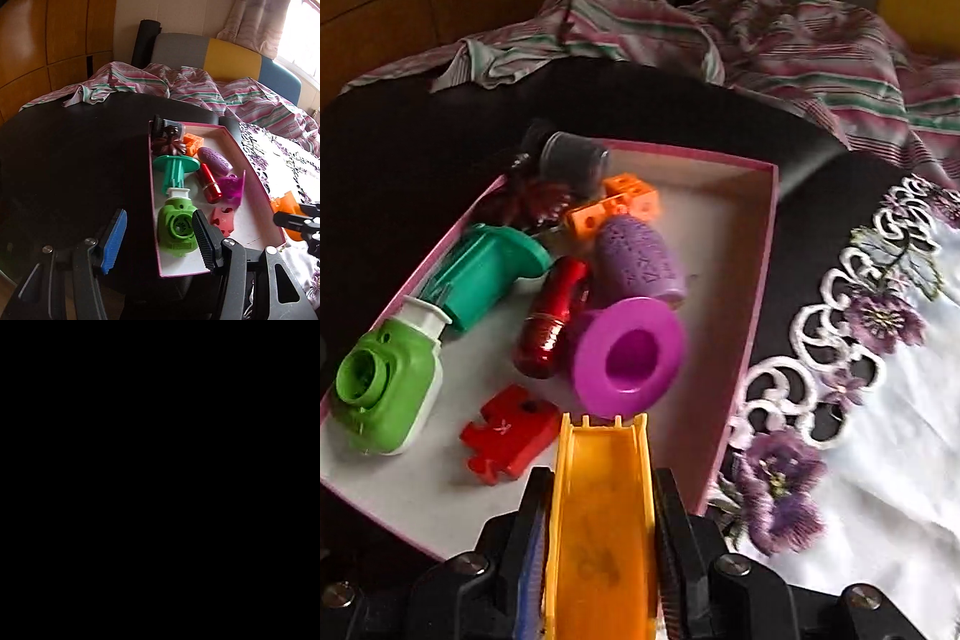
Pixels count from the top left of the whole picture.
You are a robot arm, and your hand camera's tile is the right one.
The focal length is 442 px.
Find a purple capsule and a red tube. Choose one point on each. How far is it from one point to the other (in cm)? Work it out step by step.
Purple capsule: pixel (640, 263), depth ≈ 22.9 cm
Red tube: pixel (553, 320), depth ≈ 21.7 cm
Gap in the image plane ≈ 5.4 cm
Depth gap = 22.9 - 21.7 = 1.2 cm
Total distance = sqrt(gap in the image plane^2 + depth gap^2) = sqrt(5.4^2 + 1.2^2) = 5.5 cm
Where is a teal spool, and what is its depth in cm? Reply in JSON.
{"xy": [489, 270], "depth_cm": 23.9}
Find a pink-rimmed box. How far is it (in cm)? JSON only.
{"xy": [754, 307], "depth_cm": 20.2}
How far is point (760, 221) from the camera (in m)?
0.27
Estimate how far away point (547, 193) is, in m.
0.27
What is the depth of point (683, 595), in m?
0.07
